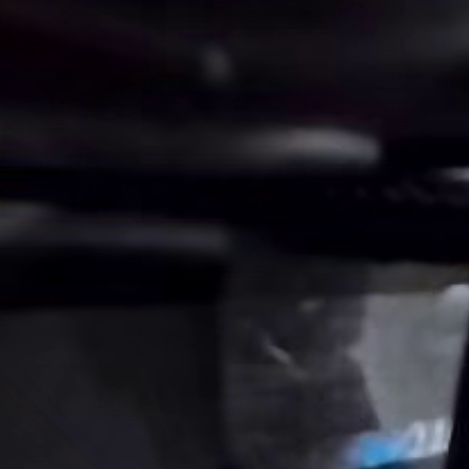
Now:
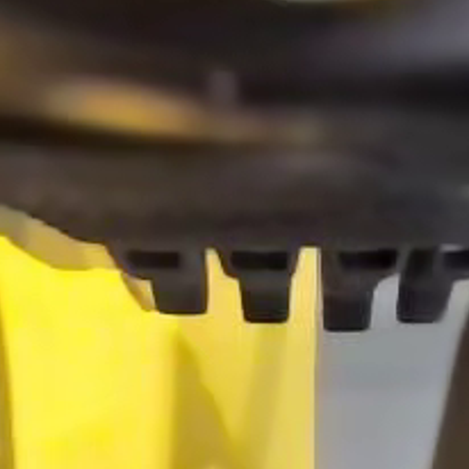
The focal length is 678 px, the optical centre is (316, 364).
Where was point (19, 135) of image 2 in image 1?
on the gripper
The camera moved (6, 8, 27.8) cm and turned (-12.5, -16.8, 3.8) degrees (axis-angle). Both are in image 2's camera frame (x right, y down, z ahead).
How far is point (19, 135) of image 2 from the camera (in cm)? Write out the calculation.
Same point in image 1: it moves with the camera, so can't triangulate
Estimated depth ~ 5.4 cm
